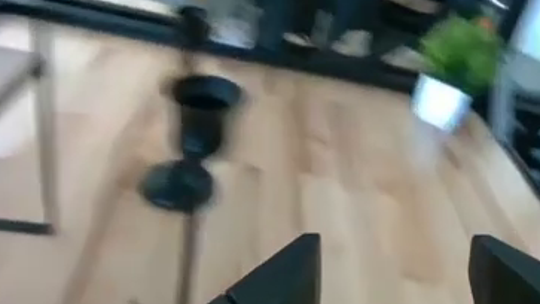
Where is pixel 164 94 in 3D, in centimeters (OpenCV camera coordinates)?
(-10.0, -5.5, 49.7)

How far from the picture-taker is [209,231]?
373 millimetres

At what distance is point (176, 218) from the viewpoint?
0.377m

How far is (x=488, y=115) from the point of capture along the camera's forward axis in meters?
0.644

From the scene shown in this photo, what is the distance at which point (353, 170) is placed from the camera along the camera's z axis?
473 millimetres

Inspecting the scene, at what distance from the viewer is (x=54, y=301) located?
306mm

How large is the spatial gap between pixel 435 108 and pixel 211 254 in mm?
386

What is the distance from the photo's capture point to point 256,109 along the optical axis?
1.688 feet

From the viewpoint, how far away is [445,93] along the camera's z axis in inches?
23.98

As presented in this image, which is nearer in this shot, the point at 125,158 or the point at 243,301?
the point at 243,301

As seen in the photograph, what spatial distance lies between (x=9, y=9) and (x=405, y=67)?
0.480m

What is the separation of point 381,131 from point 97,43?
315mm

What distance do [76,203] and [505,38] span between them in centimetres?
66.1

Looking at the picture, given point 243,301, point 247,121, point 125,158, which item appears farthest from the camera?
point 247,121

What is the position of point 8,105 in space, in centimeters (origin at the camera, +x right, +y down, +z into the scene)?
(-20.8, -3.7, 43.2)

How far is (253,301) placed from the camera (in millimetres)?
73

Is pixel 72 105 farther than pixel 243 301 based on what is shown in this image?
Yes

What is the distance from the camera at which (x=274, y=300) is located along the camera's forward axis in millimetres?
73

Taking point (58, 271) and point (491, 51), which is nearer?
point (58, 271)

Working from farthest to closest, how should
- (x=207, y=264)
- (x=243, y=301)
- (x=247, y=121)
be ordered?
1. (x=247, y=121)
2. (x=207, y=264)
3. (x=243, y=301)

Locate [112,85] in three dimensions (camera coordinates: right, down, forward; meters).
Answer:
(-0.145, -0.062, 0.487)

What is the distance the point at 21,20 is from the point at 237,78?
0.219 meters

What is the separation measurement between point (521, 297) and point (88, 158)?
37.8cm
